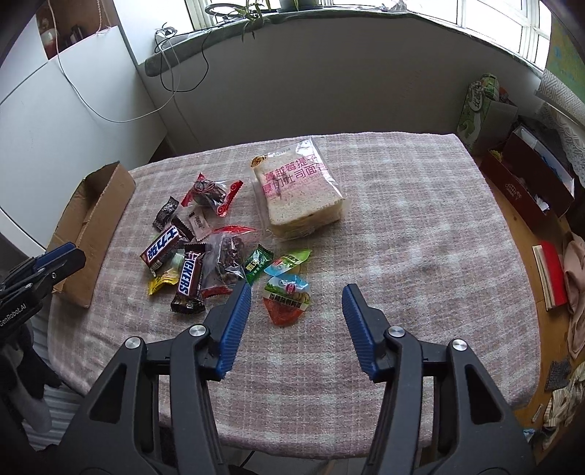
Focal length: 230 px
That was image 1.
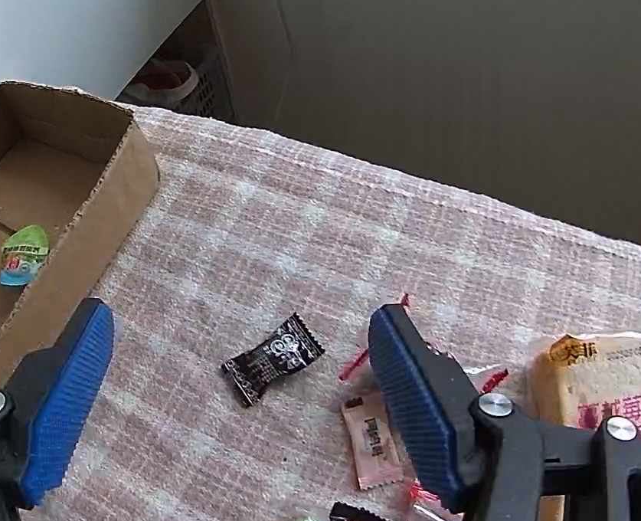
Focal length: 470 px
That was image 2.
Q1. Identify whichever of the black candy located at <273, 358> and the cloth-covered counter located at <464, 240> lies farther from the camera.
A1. The cloth-covered counter

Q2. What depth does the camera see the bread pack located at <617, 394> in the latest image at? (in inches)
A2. 7.7 inches

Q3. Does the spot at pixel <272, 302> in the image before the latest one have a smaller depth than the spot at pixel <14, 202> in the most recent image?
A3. Yes

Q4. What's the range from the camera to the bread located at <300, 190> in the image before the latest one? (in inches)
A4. 9.1 inches

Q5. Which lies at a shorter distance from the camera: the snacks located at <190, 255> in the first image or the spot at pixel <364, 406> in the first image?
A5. The spot at pixel <364, 406> in the first image

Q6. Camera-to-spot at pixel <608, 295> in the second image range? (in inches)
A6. 10.2 inches

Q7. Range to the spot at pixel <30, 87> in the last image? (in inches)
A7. 11.0 inches

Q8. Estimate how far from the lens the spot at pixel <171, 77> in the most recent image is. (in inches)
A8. 27.3 inches

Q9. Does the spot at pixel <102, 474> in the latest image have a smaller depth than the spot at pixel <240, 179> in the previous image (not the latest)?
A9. Yes

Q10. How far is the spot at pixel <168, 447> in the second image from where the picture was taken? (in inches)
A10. 9.1 inches

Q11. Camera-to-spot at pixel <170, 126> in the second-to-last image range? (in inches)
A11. 27.3 inches

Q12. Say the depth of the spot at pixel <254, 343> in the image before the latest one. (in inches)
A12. 7.3 inches

